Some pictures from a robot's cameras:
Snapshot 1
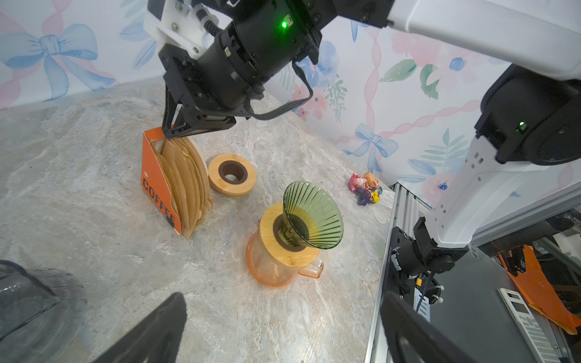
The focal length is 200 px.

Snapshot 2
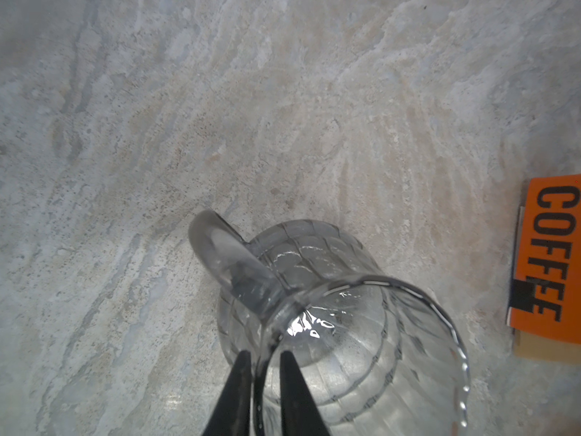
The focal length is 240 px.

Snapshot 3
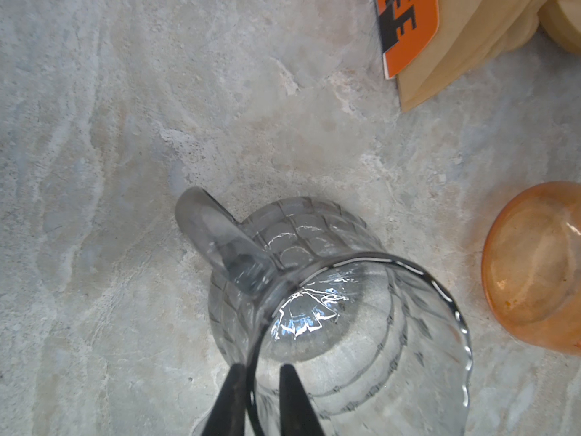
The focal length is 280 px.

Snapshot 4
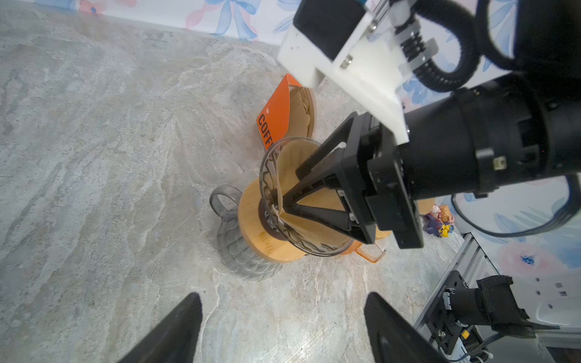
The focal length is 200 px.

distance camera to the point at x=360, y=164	12.1 centimetres
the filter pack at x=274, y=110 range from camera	37.1 centimetres
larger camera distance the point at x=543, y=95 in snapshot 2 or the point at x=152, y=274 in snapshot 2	The point at x=543, y=95 in snapshot 2
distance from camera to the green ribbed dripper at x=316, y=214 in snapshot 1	30.6 centimetres
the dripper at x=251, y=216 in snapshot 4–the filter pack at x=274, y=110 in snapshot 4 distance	22.1 centimetres
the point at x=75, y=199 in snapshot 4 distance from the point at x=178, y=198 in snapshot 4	10.9 centimetres
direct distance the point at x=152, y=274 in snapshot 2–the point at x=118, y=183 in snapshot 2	6.1 centimetres
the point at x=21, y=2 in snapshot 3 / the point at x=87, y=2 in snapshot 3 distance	3.5 centimetres
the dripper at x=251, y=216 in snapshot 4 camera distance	21.8 centimetres
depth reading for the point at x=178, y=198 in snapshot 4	29.7 centimetres
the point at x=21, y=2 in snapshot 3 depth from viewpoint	14.4 centimetres
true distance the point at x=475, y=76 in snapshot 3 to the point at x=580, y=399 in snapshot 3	24.4 centimetres
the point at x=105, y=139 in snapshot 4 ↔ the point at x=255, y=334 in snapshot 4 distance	32.7 centimetres
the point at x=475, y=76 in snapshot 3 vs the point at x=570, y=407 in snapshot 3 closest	The point at x=475, y=76 in snapshot 3
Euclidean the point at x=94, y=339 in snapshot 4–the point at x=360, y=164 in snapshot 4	29.6 centimetres
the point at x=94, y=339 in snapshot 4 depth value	20.4 centimetres
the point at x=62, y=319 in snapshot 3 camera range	15.8 centimetres
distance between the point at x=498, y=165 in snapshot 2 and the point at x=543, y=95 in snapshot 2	6.7 centimetres
